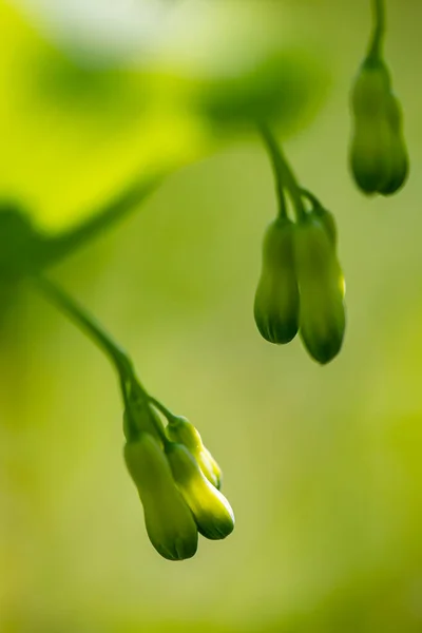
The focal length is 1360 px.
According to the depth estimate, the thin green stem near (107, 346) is 13 cm from the camera.
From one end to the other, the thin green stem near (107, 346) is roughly 2 cm.
